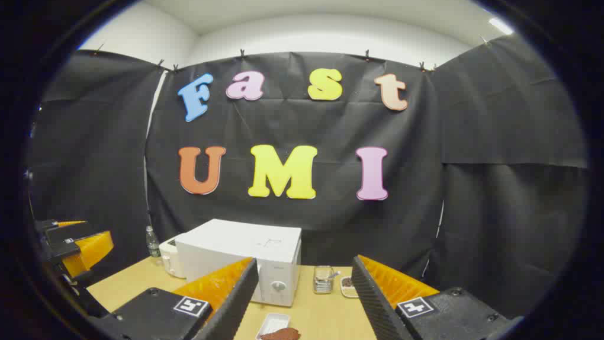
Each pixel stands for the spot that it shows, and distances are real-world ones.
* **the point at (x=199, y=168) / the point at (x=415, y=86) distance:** 1.404 m
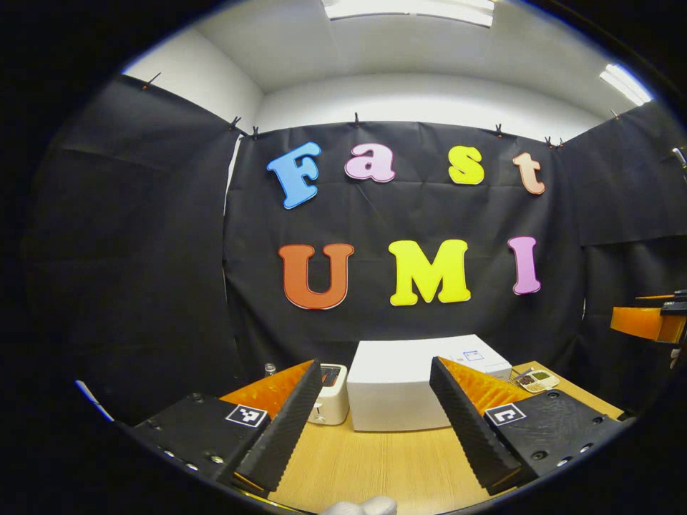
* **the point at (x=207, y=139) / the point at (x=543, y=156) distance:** 1.688 m
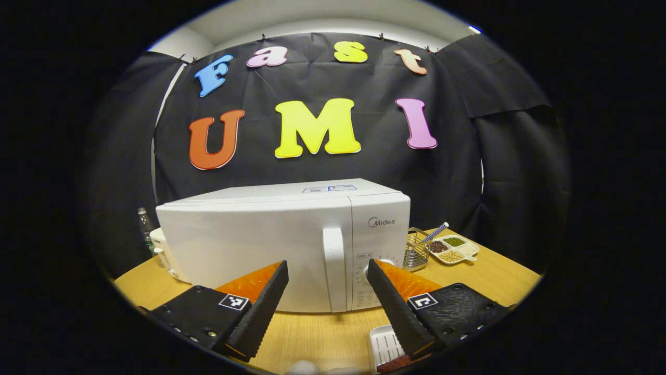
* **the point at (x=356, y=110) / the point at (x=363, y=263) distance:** 0.667 m
